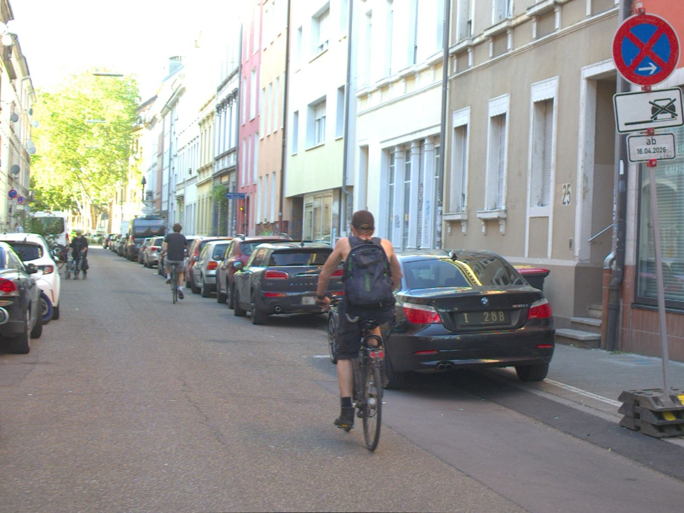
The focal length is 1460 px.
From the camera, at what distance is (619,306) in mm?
19627

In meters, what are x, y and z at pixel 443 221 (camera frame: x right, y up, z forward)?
(2.16, 0.74, 31.09)

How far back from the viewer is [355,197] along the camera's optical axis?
1601 inches

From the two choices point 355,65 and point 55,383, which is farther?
point 355,65

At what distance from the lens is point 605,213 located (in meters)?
21.3

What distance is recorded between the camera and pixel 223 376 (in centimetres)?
1624

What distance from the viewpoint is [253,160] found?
65.0m

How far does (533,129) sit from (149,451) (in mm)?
15021

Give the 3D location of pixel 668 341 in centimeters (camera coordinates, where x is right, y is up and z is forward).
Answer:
(408, -105, 1839)

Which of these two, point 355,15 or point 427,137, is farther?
point 355,15

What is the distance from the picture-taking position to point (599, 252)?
69.7 feet

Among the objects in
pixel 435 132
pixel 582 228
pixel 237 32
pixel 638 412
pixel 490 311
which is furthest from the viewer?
pixel 237 32

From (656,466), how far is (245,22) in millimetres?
61787

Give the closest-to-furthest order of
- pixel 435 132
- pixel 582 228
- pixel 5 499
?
1. pixel 5 499
2. pixel 582 228
3. pixel 435 132

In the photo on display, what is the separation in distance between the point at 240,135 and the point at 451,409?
57541mm

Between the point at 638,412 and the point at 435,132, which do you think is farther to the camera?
the point at 435,132

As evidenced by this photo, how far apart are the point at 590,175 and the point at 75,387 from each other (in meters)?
9.41

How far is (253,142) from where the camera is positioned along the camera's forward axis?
65.3m

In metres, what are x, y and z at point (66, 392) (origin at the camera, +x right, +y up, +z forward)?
(-2.68, -1.32, 14.22)

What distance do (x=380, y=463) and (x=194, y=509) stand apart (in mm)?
2356

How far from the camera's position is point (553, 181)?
77.3 feet

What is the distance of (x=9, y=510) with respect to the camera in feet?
27.2

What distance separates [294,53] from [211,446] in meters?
41.7
